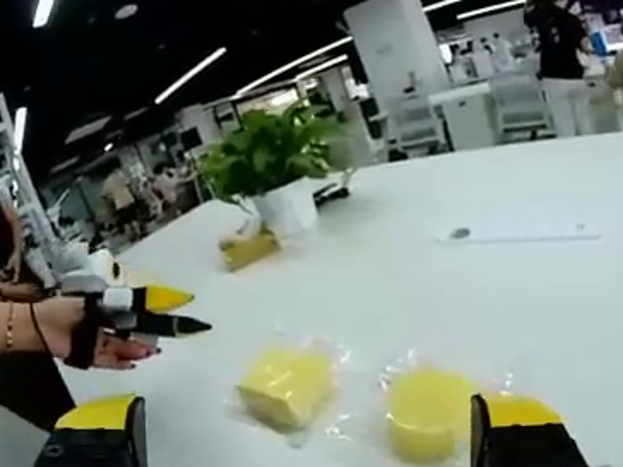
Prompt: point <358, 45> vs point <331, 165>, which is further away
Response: Point <358, 45>

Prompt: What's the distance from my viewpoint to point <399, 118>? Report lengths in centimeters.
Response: About 360.4 cm

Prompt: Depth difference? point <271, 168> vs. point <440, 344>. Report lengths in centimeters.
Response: About 45.9 cm

